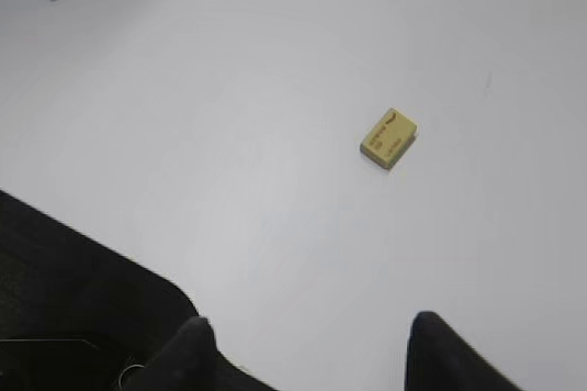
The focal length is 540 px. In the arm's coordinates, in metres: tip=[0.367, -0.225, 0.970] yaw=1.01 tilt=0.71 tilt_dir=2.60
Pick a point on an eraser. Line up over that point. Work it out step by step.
Eraser: at (390, 136)
Where the gripper would land: (315, 380)
Gap right in the picture ≈ 0.047 m
Gap up in the picture ≈ 0.144 m
Picture right, in the arm's axes = (cos(yaw), sin(yaw)) = (cos(1.01), sin(1.01)) = (0.532, 0.847)
Picture up, in the arm's axes = (-sin(yaw), cos(yaw)) = (-0.847, 0.532)
Move = gap right × picture right + gap up × picture up = 0.047 × (0.532, 0.847) + 0.144 × (-0.847, 0.532) = (-0.097, 0.116) m
Target = tip + move = (0.367, -0.225) + (-0.097, 0.116) = (0.270, -0.109) m
Length of the move = √((-0.097)² + 0.116²) = 0.151 m
Lined up already (within 0.02 m)? 0.151 ≥ 0.02, so no
